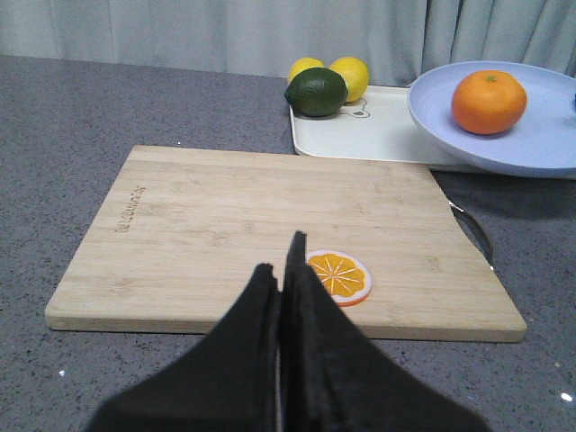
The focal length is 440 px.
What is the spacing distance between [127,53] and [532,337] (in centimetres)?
70.9

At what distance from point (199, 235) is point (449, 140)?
1.010ft

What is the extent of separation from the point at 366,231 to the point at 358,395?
1.107 feet

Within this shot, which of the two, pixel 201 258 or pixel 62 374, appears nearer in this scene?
pixel 62 374

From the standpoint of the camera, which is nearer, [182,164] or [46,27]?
[182,164]

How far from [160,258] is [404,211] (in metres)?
0.230

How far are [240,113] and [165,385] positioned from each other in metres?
0.590

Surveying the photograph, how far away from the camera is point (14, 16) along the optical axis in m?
0.711

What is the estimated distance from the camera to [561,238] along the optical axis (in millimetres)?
438

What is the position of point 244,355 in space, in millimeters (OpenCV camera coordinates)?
(-7, 26, 71)

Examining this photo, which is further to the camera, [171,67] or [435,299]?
[171,67]

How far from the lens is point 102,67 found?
73.7 centimetres

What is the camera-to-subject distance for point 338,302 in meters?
0.311

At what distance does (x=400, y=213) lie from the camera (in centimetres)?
42.1

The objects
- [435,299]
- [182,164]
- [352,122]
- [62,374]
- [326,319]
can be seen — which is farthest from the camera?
[352,122]

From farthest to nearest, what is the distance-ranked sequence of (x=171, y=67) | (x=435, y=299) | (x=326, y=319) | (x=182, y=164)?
(x=171, y=67), (x=182, y=164), (x=435, y=299), (x=326, y=319)

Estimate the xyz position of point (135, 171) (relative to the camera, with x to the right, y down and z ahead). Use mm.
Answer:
(-152, -24, 439)

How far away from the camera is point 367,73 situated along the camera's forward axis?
0.675 metres

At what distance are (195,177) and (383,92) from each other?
0.423 meters

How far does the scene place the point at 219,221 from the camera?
15.10 inches

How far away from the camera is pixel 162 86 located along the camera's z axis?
0.691 meters

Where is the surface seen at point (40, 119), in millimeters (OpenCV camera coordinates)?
(-312, -96, 557)

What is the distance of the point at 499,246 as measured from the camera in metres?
0.420
